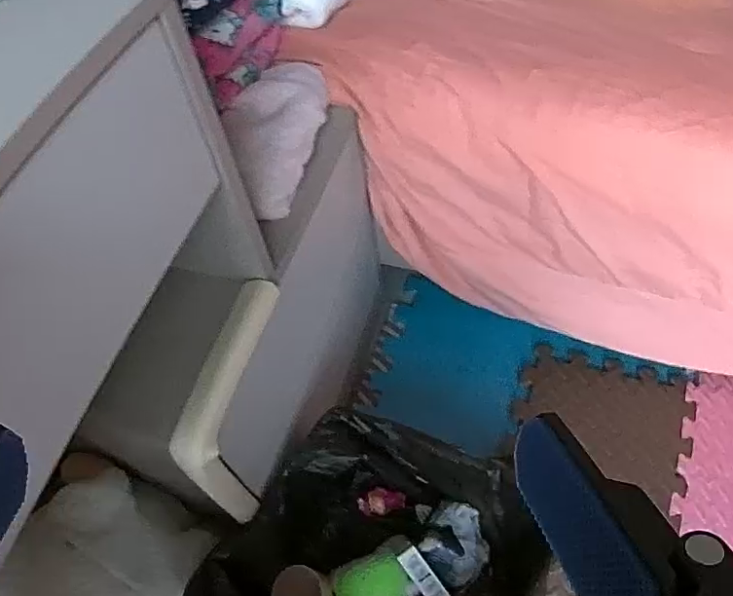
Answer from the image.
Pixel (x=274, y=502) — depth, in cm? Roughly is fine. 64 cm.
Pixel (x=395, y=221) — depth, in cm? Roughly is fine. 82 cm.
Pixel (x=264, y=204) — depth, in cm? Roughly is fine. 59 cm.
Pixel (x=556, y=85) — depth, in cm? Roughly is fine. 63 cm.
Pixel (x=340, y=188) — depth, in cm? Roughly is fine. 69 cm.
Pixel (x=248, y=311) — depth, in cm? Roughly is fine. 54 cm.
